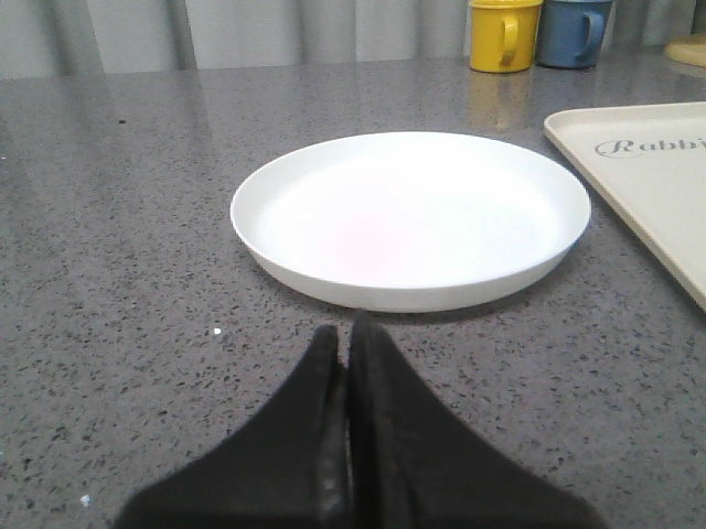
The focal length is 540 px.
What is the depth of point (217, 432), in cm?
18.0
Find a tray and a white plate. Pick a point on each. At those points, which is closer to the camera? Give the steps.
Tray: pixel (641, 154), depth ≈ 36.1 cm
White plate: pixel (393, 220), depth ≈ 30.3 cm
Comparison: 30.3 < 36.1
Closer: white plate
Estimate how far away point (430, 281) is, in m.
0.25
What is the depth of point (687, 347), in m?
0.20
